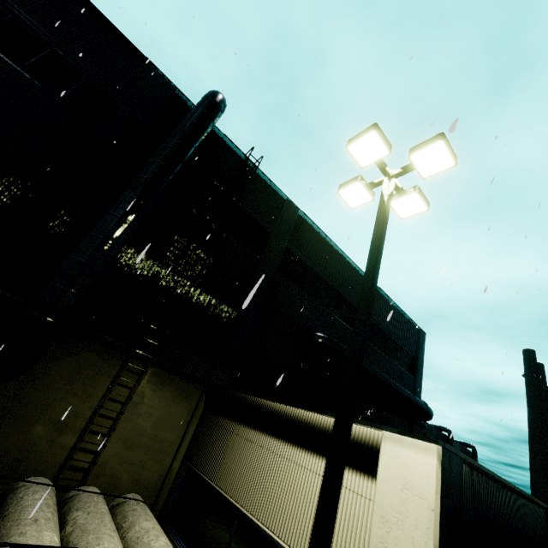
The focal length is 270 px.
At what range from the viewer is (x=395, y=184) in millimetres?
6211

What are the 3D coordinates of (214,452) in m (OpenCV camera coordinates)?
(-1.80, 5.41, 8.30)

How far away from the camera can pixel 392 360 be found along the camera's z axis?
19.5 metres

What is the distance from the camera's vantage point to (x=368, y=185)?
649 cm

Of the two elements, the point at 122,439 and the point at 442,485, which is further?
the point at 122,439

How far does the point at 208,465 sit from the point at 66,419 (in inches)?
167

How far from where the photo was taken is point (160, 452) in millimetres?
9086

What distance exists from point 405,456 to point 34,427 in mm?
9058

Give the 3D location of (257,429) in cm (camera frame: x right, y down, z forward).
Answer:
(-46, 429, 757)

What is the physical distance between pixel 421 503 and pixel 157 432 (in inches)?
320

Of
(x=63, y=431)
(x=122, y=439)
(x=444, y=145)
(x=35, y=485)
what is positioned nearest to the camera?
(x=444, y=145)

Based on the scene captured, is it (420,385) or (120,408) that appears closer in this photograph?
(120,408)

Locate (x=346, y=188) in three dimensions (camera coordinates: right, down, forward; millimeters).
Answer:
(1772, -2087, 6711)

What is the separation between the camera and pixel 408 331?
70.6ft

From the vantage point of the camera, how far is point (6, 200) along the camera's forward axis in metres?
7.75

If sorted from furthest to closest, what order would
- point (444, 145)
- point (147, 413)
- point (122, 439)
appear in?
point (147, 413), point (122, 439), point (444, 145)

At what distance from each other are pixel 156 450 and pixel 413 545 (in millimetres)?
8028

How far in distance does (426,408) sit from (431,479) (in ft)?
57.9

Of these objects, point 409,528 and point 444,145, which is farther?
point 444,145

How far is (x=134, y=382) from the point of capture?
8.95 m

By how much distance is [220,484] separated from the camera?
293 inches

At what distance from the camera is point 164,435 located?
9.26m

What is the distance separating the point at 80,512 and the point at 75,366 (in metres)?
3.84
